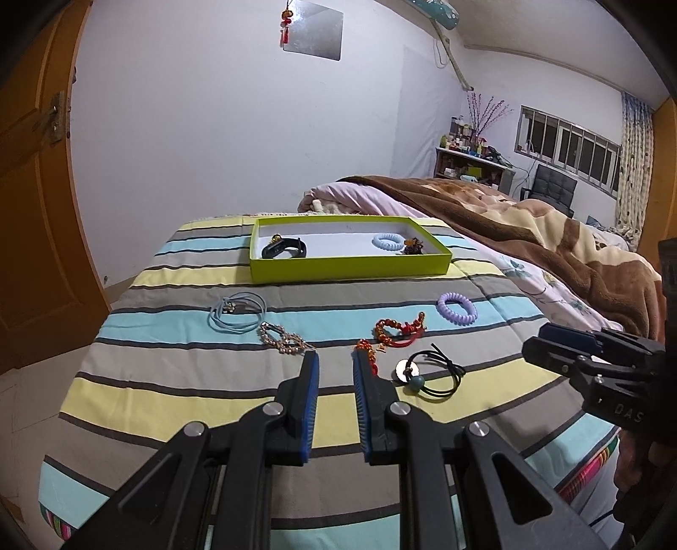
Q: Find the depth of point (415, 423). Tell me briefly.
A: Around 0.069 m.
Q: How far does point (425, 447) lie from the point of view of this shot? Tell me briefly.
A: About 0.058 m from the camera.
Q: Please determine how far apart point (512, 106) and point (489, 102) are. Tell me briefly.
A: Around 0.257 m, point to point.
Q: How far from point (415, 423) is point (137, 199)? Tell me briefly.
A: roughly 1.334 m
